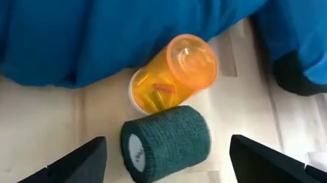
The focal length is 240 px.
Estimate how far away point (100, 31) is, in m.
0.13
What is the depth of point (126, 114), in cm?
19.5
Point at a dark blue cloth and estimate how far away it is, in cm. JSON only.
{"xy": [87, 21], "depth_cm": 12.7}
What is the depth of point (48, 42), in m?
0.12
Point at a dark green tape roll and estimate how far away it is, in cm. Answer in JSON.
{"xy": [164, 153], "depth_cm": 14.9}
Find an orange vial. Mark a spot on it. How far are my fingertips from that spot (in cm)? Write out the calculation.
Where the fingertips would meet: pixel (175, 151), depth: about 10.9 cm
Orange vial: pixel (175, 72), depth: about 14.7 cm
Forward = object depth - fingertip depth = 14.7 - 10.9 = 3.8 cm
Right of the fingertips: about 0.4 cm
Down from the fingertips: about -4.2 cm
Distance = sqrt(forward^2 + right^2 + down^2) = sqrt(3.8^2 + 0.4^2 + (-4.2)^2) = 5.7 cm
